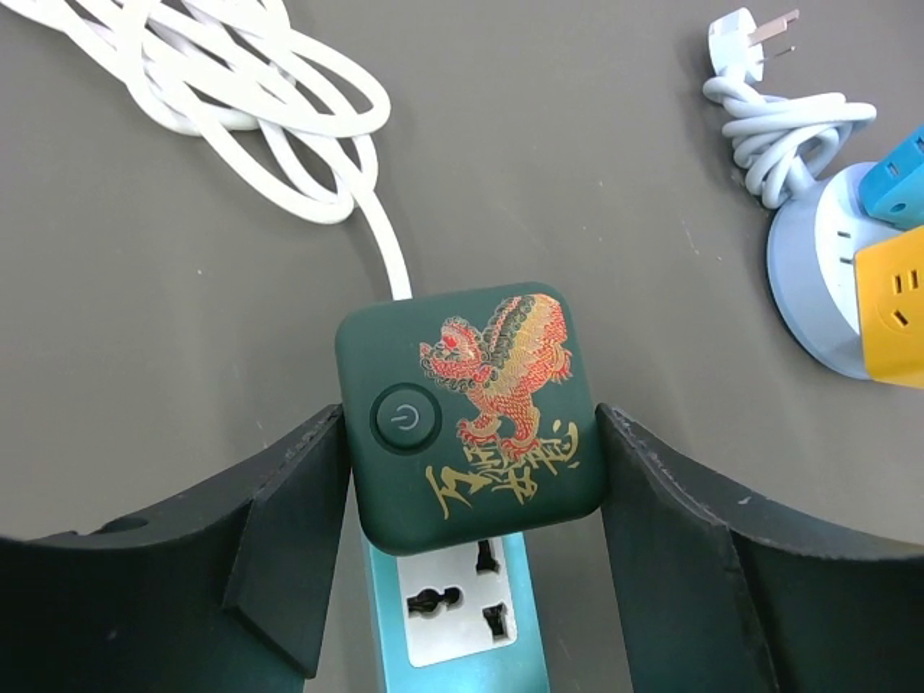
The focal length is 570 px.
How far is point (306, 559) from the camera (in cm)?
10.7
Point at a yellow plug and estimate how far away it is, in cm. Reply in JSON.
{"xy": [890, 266], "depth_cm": 23.2}
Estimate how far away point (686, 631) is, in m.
0.083
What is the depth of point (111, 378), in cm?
19.0
